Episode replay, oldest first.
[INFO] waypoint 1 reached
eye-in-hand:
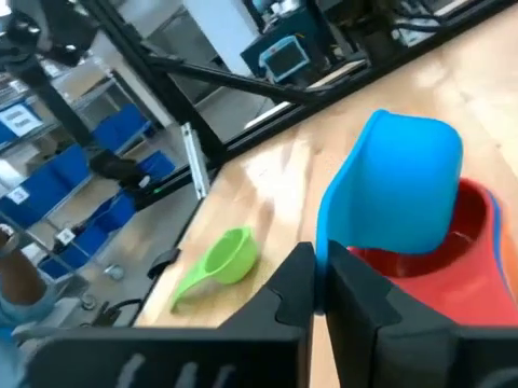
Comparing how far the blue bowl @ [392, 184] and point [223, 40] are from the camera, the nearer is the blue bowl @ [392, 184].
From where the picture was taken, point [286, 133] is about 24.1 inches away.
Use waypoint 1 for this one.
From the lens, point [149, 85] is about 24.7 inches away.
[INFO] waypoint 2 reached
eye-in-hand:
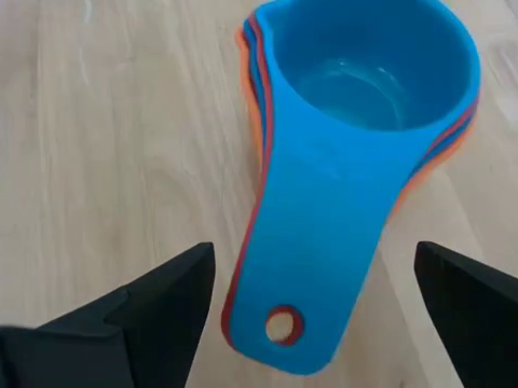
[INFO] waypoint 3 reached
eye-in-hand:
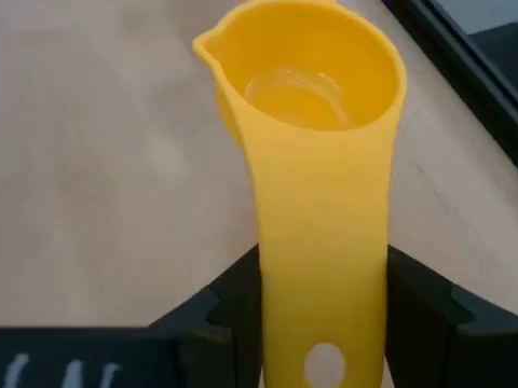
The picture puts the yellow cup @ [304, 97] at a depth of 5.4 inches.
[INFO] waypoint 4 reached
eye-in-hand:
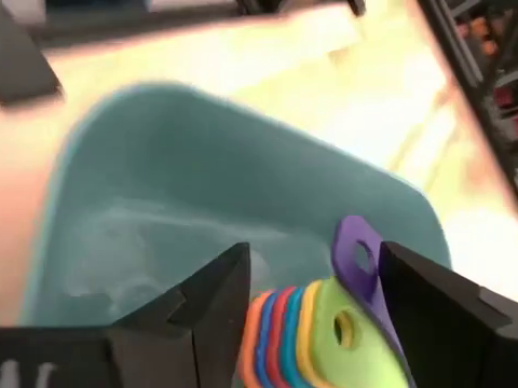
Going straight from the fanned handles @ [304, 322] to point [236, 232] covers 3.6 inches.
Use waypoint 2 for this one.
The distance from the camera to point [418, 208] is 6.2 inches.
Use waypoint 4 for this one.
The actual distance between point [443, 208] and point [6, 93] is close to 17.3 inches.
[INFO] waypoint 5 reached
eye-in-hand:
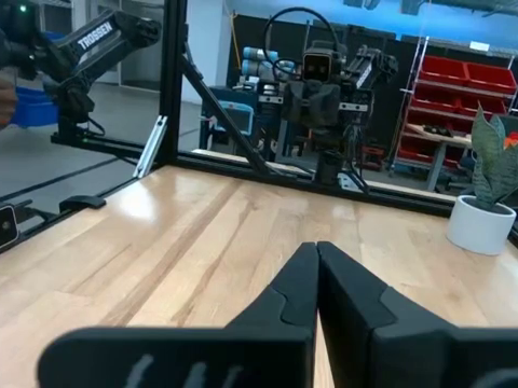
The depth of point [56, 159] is 124.4 inches.
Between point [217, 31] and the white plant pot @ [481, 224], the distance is 182.0 inches.
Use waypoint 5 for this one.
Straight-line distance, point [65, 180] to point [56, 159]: 20.8 inches.
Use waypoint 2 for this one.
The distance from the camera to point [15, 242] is 5.8 inches.
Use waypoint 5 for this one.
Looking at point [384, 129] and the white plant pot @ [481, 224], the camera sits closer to the white plant pot @ [481, 224].
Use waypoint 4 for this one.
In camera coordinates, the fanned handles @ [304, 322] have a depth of 3.9 inches.
